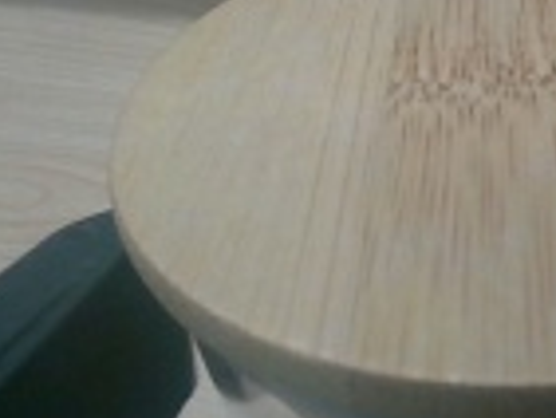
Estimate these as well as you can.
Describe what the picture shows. A blurry close-up shows a round, light wooden disc with visible grain, possibly a lid, with a dark greenish object at the lower left and a pale wood-grain surface behind them.
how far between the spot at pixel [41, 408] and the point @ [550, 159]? approximately 4.5 cm
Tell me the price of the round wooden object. Can't tell from the photo.
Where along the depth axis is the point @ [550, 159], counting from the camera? approximately 6.0 cm
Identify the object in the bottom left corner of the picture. It is a dark teal or blackish object with angled edges, but it's too blurry and cut off to say exactly what it is.
